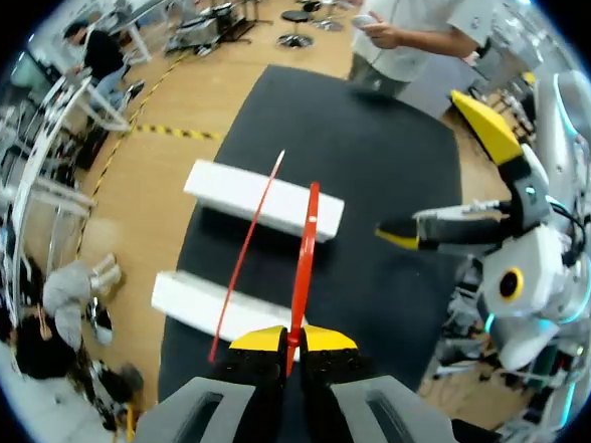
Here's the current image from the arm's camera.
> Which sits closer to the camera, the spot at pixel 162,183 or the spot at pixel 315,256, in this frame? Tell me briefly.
The closer one is the spot at pixel 315,256.
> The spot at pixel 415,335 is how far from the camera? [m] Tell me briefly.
Roughly 0.414 m.
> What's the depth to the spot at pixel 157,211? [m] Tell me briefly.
It's about 1.211 m away.
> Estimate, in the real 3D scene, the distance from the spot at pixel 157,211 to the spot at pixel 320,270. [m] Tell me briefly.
It comes to 1.259 m.
